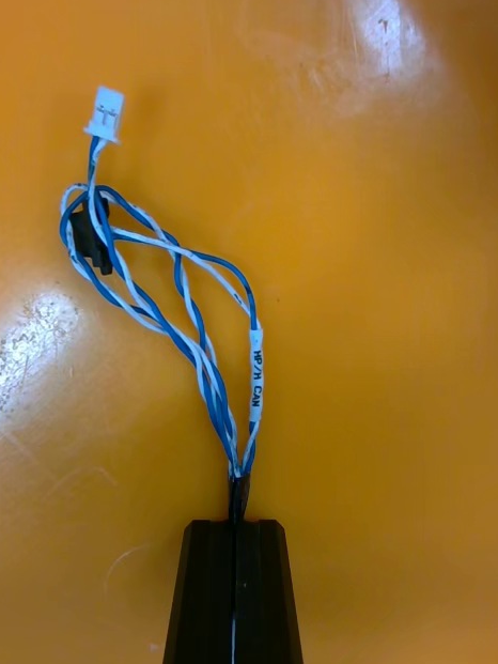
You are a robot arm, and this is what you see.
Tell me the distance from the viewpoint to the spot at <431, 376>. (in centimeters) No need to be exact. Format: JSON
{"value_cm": 9}
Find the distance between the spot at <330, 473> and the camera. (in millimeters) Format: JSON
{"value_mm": 98}
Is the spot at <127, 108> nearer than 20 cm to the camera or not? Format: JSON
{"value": true}
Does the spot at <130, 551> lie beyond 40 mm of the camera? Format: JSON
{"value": true}
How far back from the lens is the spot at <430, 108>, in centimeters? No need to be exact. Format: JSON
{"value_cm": 8}
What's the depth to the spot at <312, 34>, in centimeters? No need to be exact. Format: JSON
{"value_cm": 8}
